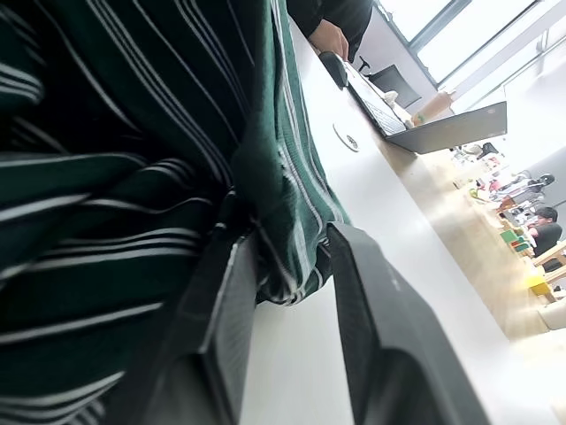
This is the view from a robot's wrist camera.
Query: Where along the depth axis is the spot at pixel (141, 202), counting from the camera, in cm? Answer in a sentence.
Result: Seen from the camera, the spot at pixel (141, 202) lies at a depth of 9.1 centimetres.
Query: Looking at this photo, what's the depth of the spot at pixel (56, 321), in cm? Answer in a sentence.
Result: The camera sees the spot at pixel (56, 321) at a depth of 8.0 centimetres.
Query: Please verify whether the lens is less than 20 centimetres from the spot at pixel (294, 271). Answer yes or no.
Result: Yes.
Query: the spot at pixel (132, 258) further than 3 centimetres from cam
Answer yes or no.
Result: Yes.
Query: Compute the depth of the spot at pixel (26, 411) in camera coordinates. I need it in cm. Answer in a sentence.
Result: The estimated depth of the spot at pixel (26, 411) from the camera is 7.3 centimetres.
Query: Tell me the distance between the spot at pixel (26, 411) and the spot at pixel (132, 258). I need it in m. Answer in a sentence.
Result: Between the spot at pixel (26, 411) and the spot at pixel (132, 258), the distance is 0.050 metres.
